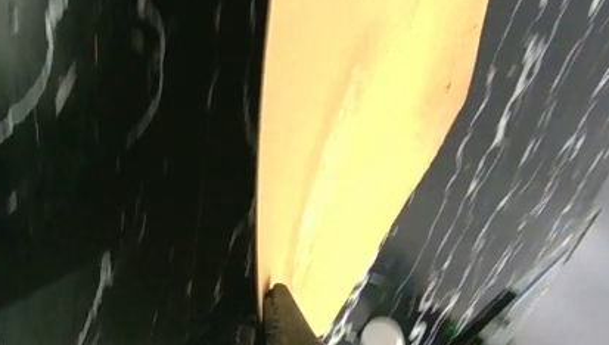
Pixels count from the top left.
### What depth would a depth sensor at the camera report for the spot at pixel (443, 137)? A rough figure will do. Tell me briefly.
Looks like 258 millimetres.

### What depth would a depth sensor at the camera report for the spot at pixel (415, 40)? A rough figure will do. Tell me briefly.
Looks like 194 millimetres.

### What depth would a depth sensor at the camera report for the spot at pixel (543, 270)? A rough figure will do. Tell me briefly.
Looks like 744 millimetres.

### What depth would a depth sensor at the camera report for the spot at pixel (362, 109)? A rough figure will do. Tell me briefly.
Looks like 191 millimetres.

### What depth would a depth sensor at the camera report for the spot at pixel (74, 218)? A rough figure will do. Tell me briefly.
Looks like 129 millimetres.

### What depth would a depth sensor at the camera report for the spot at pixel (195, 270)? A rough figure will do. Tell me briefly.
Looks like 176 millimetres.

